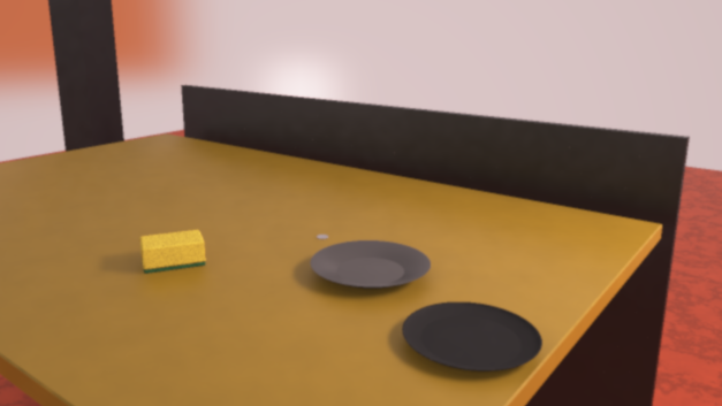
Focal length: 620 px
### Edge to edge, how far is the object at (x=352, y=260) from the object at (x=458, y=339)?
6.0 cm.

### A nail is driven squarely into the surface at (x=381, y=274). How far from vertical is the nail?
0°.

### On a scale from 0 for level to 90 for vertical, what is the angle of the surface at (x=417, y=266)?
21°.

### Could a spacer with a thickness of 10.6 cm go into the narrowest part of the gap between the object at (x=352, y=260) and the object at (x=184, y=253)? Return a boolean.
True

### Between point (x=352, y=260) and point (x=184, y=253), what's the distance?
25.5 cm.

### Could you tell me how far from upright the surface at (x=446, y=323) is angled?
89°.

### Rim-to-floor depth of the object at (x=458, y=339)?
0.9 cm.

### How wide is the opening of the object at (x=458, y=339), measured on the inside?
15.6 cm.

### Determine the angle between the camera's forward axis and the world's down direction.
73°.

